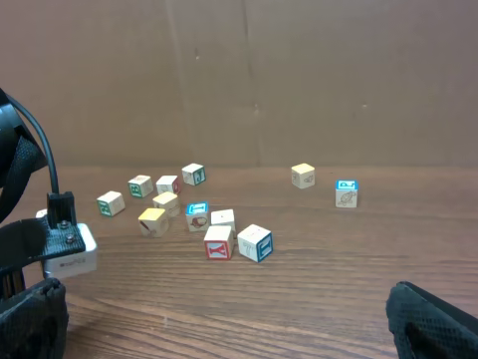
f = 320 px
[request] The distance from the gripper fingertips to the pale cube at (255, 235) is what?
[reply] That's about 29.9 centimetres.
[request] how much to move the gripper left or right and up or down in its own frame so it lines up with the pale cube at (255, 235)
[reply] Move the gripper 2.4 centimetres right and 15.4 centimetres down.
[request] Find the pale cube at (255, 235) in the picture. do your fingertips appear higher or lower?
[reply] In the picture, the fingertips appear lower than the pale cube at (255, 235).
